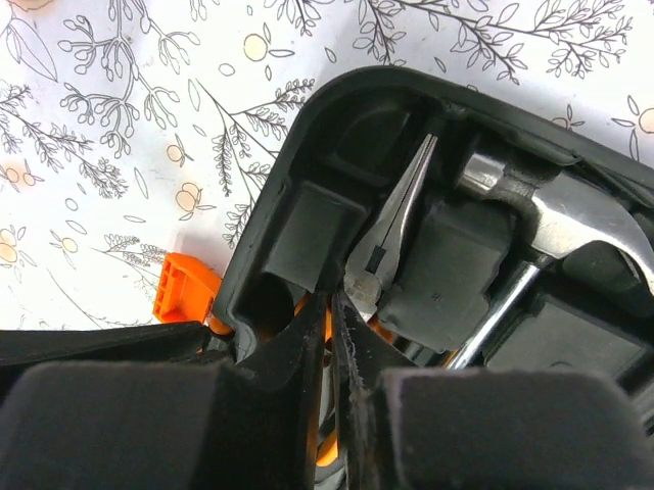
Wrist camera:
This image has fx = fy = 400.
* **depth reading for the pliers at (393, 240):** 0.132 m.
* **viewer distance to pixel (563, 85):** 0.127 m.
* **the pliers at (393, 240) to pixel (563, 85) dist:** 0.074 m.
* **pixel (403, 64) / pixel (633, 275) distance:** 0.104 m.
